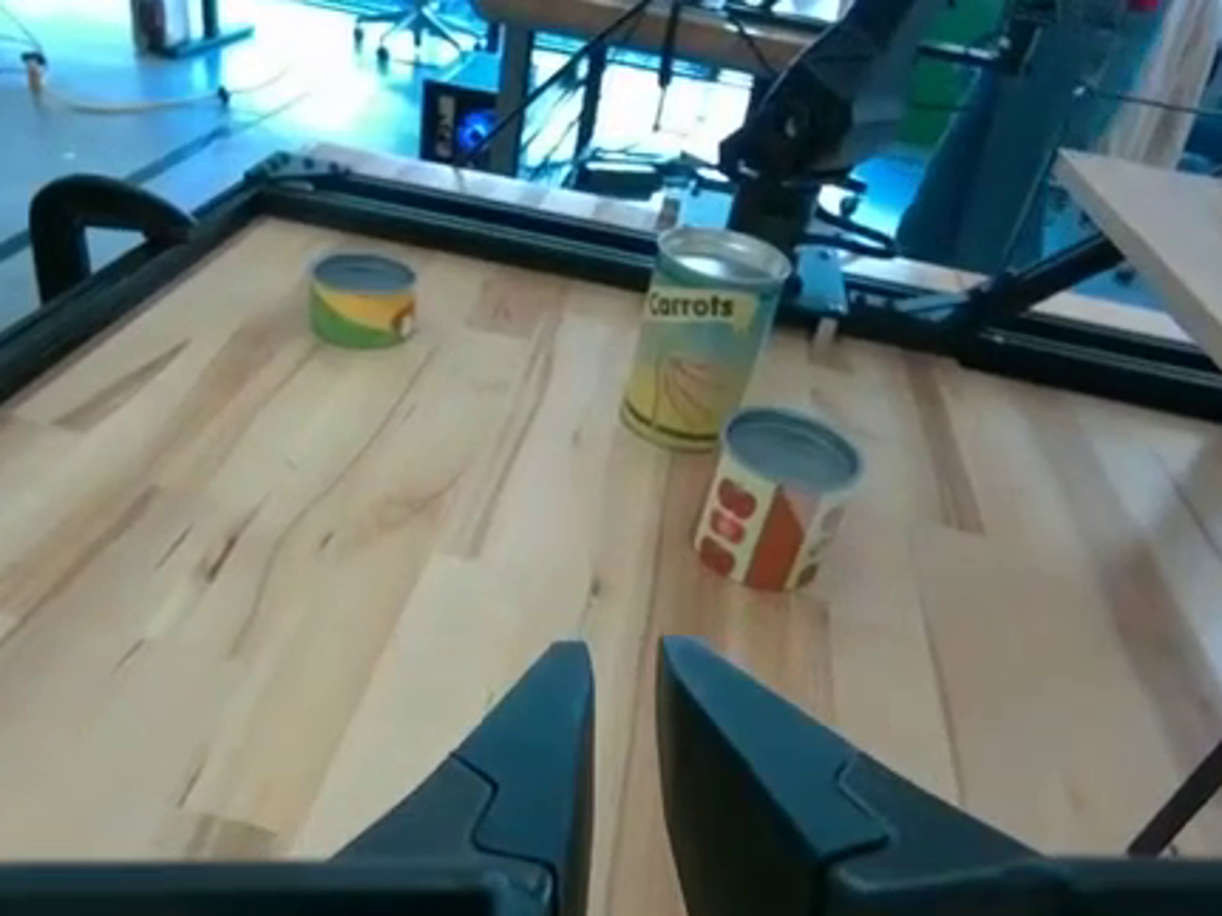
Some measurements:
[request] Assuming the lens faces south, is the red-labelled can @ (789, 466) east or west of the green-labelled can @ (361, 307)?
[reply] west
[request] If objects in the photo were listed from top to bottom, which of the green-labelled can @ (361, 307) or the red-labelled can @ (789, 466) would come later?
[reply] the red-labelled can
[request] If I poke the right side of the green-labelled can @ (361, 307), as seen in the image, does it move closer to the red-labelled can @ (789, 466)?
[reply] no
